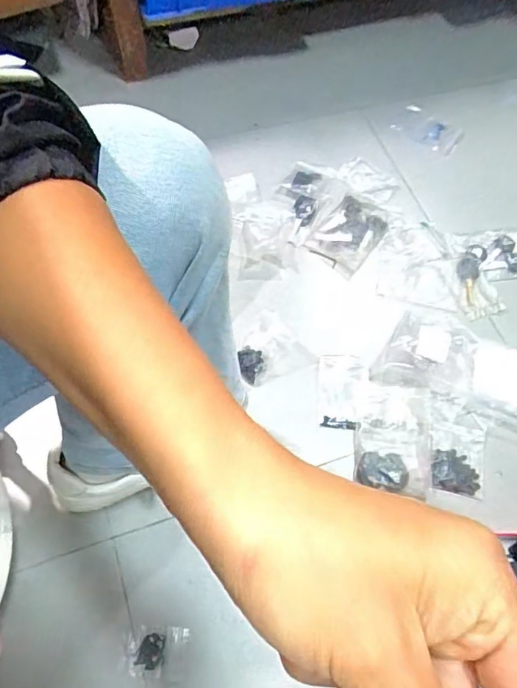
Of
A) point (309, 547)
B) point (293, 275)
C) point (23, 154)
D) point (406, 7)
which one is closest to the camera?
point (309, 547)

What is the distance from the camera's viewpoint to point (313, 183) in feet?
2.689

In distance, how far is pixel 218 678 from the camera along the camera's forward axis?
20.64 inches

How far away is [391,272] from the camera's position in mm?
762

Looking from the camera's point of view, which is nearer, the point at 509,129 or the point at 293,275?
the point at 293,275

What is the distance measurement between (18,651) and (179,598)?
0.173 metres

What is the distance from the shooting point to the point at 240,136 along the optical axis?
2.927 ft

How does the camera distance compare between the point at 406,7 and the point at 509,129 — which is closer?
the point at 509,129

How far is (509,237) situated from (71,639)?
82.0 centimetres

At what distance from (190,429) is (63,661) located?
1.722ft

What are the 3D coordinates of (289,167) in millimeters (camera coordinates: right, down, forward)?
(53, -306, 870)

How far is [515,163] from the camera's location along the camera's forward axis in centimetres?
92.6

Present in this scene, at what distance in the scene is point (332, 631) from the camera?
0.393 ft

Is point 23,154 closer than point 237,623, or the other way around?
point 23,154

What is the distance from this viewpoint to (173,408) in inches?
5.62

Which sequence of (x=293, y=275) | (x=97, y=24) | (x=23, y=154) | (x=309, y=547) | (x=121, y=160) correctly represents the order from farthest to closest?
1. (x=97, y=24)
2. (x=293, y=275)
3. (x=121, y=160)
4. (x=23, y=154)
5. (x=309, y=547)

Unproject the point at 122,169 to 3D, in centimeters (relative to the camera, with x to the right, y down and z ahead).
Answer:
(-6.2, -7.9, 22.6)

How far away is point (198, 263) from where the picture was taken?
0.857ft

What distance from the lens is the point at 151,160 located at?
23.2 cm

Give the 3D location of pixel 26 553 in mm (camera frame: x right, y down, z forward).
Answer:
(-265, 239, 565)

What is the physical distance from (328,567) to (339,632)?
1.5 cm

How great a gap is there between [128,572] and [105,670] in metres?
0.095

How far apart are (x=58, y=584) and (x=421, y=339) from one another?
0.535 metres
